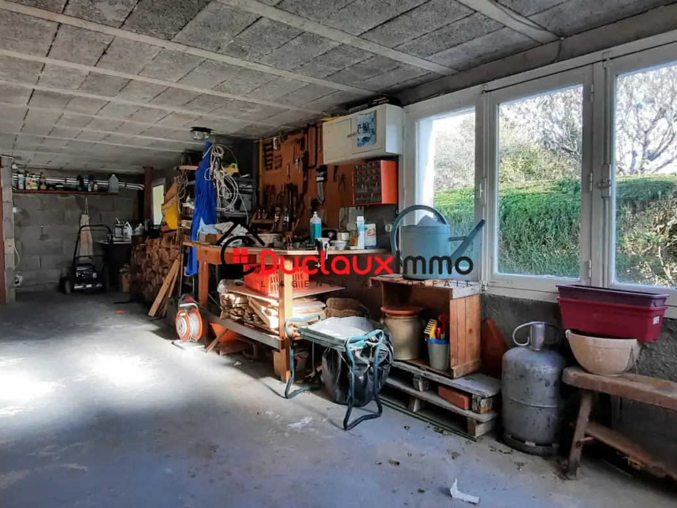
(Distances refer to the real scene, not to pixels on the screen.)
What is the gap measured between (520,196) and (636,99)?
794mm

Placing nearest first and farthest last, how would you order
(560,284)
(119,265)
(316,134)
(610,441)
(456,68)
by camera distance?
(610,441), (560,284), (456,68), (316,134), (119,265)

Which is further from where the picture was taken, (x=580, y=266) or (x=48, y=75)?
(x=48, y=75)

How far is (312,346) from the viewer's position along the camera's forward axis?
11.8 ft

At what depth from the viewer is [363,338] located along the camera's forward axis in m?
2.84

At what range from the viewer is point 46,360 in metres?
4.12

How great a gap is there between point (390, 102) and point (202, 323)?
9.28ft

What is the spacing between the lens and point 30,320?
19.0ft

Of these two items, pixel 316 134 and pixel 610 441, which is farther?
pixel 316 134

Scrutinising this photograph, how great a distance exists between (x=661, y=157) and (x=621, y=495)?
1634 mm

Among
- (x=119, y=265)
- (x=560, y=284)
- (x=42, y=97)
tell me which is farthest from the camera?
(x=119, y=265)

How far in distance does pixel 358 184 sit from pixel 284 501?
7.92ft

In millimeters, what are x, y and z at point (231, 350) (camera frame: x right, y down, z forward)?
(-1038, 939, 4424)

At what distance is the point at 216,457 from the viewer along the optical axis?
95.3 inches

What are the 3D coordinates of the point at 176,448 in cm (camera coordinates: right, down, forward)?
(-90, 108, 253)

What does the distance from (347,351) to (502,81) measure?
6.41 ft

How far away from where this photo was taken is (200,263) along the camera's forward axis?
4922 mm

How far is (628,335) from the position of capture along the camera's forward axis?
84.1 inches

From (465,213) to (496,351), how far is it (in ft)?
3.17

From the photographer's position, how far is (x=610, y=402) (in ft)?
7.95

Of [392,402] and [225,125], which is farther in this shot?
[225,125]

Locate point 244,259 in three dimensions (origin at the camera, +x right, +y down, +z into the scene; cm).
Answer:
(-81, 5, 390)

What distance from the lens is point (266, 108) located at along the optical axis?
4047 mm
